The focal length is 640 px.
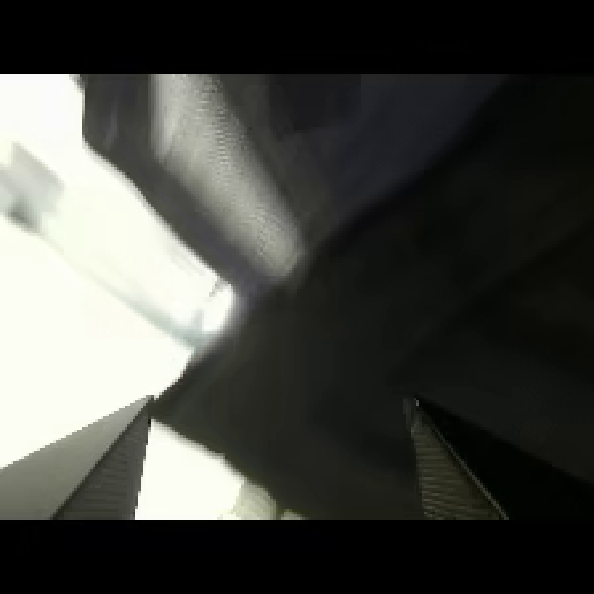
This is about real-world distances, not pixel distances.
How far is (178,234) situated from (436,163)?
4.14 inches

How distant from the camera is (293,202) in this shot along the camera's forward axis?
0.251 metres

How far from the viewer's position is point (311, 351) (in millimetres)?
294

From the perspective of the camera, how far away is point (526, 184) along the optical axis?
247 millimetres

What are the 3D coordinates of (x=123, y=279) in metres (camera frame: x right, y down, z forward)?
(-0.066, -0.012, 0.273)

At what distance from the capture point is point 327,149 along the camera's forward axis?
0.778 ft

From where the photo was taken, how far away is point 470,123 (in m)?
0.234

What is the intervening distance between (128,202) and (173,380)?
90 millimetres

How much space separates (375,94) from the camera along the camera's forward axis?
0.225 m

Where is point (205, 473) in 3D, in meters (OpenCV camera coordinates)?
(-0.037, 0.087, 0.334)

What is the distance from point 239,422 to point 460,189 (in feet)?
0.501

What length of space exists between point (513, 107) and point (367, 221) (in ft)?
0.223

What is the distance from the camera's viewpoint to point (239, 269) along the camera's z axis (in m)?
0.269

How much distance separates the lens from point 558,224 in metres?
0.252

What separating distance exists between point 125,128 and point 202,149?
0.029 metres

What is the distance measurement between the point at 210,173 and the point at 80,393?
132mm

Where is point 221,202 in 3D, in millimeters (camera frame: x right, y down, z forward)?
(-22, -41, 249)

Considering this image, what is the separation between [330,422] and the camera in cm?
31.2
